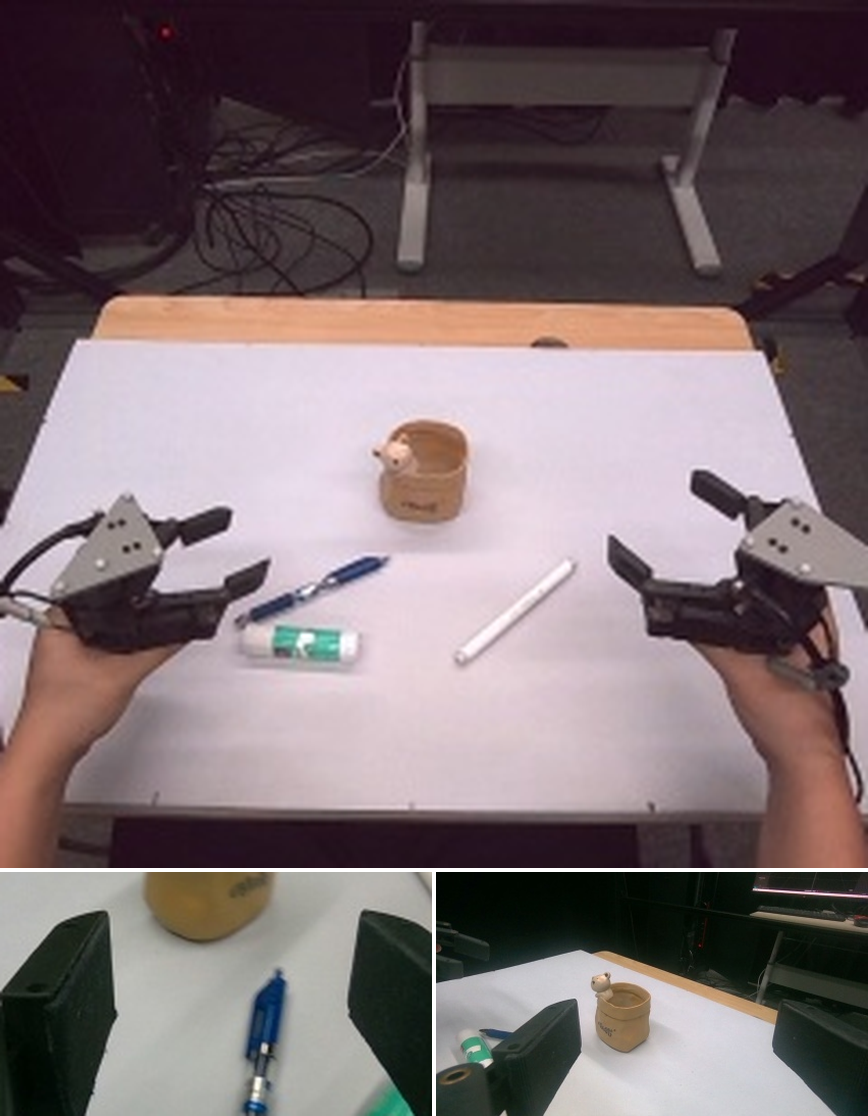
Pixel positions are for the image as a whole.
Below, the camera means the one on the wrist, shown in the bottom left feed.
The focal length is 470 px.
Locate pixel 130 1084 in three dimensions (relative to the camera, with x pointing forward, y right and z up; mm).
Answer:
(220, -40, -42)

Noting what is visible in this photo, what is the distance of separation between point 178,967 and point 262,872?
7.5cm

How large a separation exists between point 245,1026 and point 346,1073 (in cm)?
5.4

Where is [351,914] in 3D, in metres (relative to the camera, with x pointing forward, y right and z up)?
(0.303, 0.087, 0.052)

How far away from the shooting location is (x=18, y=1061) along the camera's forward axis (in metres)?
0.078

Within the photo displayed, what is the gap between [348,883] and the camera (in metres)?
0.327

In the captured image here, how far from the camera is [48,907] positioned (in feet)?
1.054

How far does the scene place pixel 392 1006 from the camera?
0.085 metres

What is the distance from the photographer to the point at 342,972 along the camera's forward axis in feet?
0.874

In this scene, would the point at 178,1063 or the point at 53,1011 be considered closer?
the point at 53,1011

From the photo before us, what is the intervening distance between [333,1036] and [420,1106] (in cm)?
15.6

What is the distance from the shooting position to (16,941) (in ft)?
0.971

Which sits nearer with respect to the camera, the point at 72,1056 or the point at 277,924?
the point at 72,1056

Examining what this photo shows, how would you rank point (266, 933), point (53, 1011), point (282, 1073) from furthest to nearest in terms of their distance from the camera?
point (266, 933) > point (282, 1073) > point (53, 1011)

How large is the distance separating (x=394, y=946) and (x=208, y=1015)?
170 mm

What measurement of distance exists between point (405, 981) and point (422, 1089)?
1.8 cm

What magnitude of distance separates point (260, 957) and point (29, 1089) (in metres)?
0.209

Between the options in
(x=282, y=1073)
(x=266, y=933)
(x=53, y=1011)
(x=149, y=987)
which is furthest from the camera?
(x=266, y=933)

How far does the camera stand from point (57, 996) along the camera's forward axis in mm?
76

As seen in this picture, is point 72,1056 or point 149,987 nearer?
point 72,1056

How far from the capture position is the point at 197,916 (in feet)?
0.893

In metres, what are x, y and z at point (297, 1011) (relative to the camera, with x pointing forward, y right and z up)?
(0.248, 0.042, -0.009)

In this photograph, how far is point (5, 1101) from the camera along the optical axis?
0.061 metres
